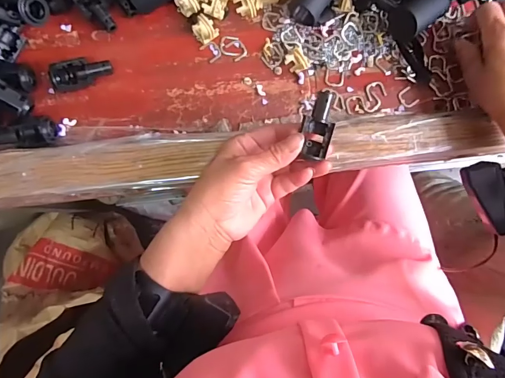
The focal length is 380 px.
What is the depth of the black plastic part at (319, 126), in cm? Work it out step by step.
Edges: (324, 90), (311, 161)
True span ≈ 5.8 cm
Apparent span = sqrt((324 - 311)^2 + (161 - 90)^2) = 72 px
Depth = focal length * true span / apparent span = 380 * 5.8 / 72 = 30.6 cm
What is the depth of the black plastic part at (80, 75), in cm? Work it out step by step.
Edges: (49, 80), (113, 67)
True span ≈ 6.2 cm
Apparent span = sqrt((113 - 49)^2 + (80 - 67)^2) = 65 px
Depth = focal length * true span / apparent span = 380 * 6.2 / 65 = 36.2 cm
